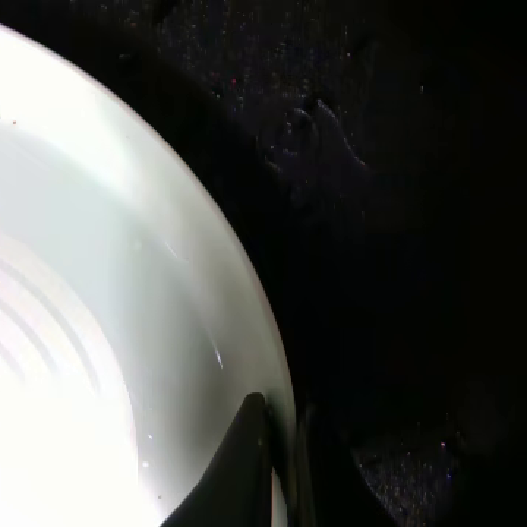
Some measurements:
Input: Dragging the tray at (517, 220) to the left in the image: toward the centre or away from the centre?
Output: Toward the centre.
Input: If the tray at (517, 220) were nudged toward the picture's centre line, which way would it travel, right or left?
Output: Left.
